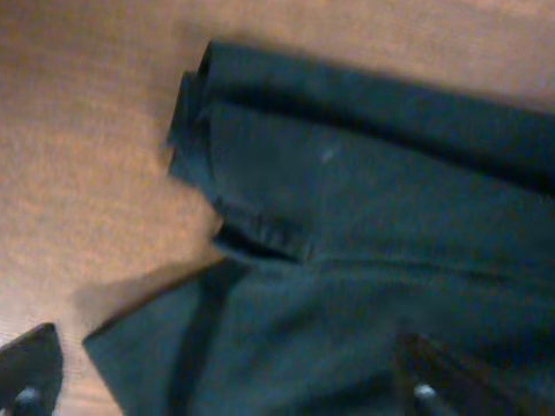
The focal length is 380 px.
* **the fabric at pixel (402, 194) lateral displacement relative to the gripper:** Right: 0.093m.
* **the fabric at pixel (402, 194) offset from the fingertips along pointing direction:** 0.113m.
